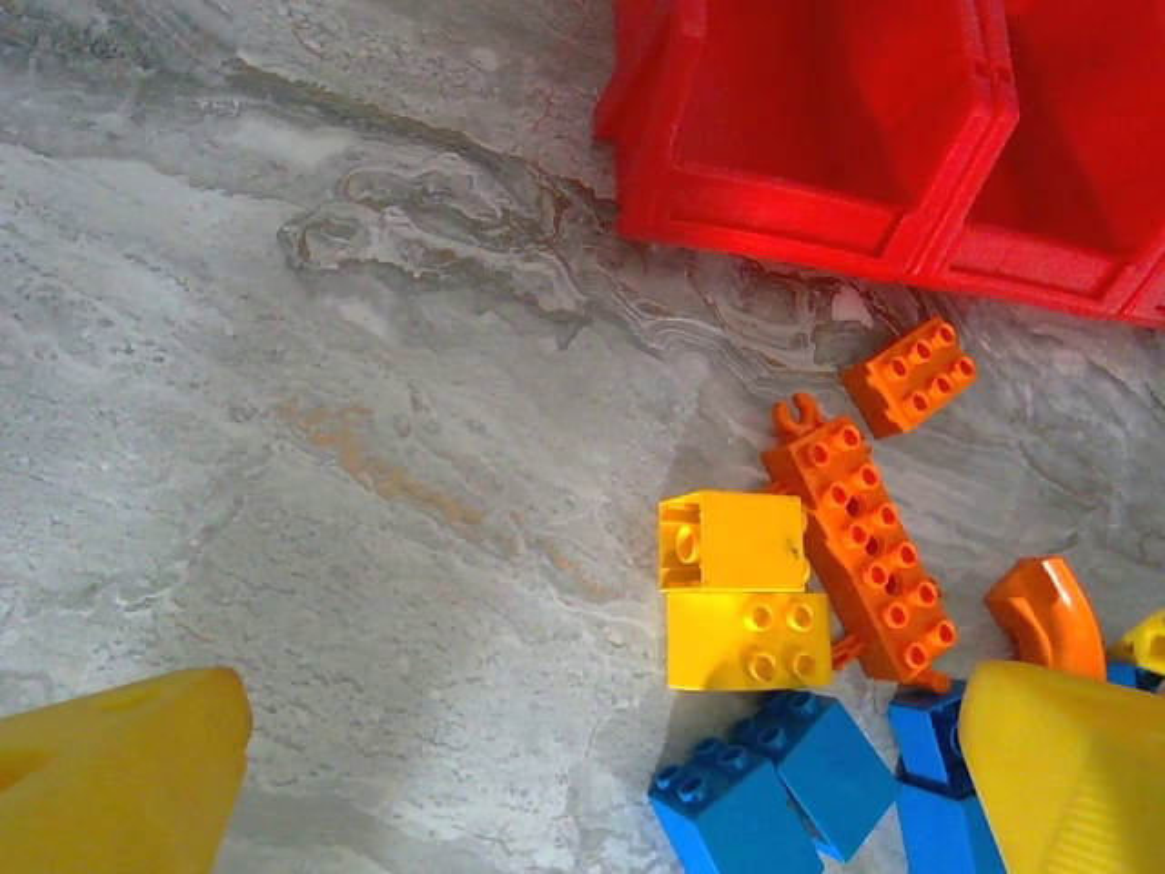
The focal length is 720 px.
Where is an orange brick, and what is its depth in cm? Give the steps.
Pixel: (912, 377)
Edge pixels: (892, 347), (933, 414)
Apparent span = sqrt((933 - 892)**2 + (414 - 347)**2) = 79 px
Physical span ~ 3.1 cm
Depth = focal length * physical span / apparent span = 720 * 3.1 / 79 = 28.3 cm
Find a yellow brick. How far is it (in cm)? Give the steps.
Pixel: (725, 541)
Edge pixels: (659, 541), (801, 541)
Apparent span = 801 - 659 = 142 px
Physical span ~ 4.8 cm
Depth = focal length * physical span / apparent span = 720 * 4.8 / 142 = 24.3 cm
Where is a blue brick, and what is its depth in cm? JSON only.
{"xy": [843, 787], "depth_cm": 22.3}
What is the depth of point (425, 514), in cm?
22.7
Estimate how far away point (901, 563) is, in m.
0.260
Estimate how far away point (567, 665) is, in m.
0.233
